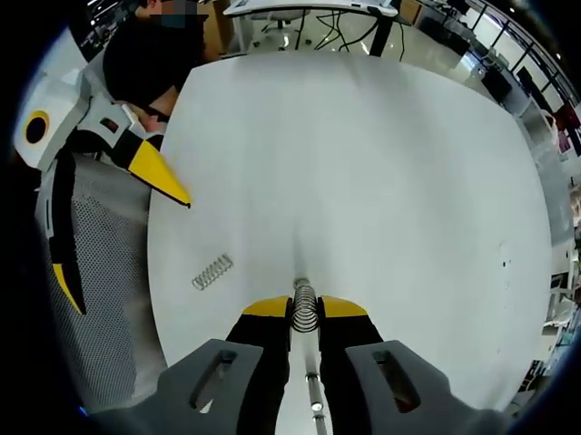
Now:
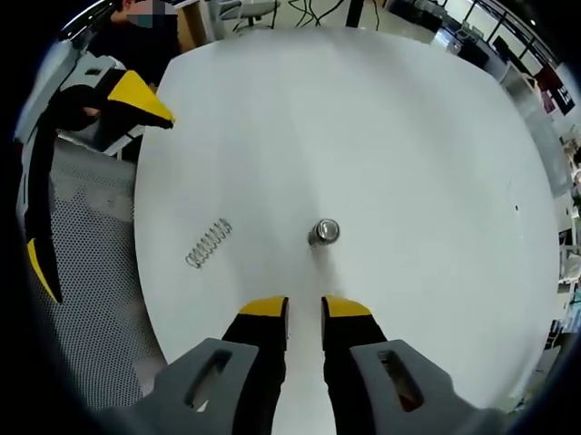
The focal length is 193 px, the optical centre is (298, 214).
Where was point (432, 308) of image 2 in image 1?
hidden
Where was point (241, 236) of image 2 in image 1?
[240, 273]
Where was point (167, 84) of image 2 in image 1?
[187, 95]
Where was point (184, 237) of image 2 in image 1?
[192, 263]
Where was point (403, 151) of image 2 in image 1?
[400, 212]
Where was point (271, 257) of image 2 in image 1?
[264, 294]
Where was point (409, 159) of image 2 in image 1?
[404, 220]
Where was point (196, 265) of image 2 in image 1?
[200, 287]
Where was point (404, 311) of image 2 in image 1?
hidden
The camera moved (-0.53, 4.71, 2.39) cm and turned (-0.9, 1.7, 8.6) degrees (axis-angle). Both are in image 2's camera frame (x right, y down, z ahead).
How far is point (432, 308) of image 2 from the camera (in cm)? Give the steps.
Same point in image 1: hidden, so can't triangulate
Estimated depth: about 14.6 cm
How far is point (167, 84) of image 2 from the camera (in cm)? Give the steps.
Same point in image 1: (187, 95)
Lens distortion: too large to triangulate
Estimated depth: about 21.7 cm
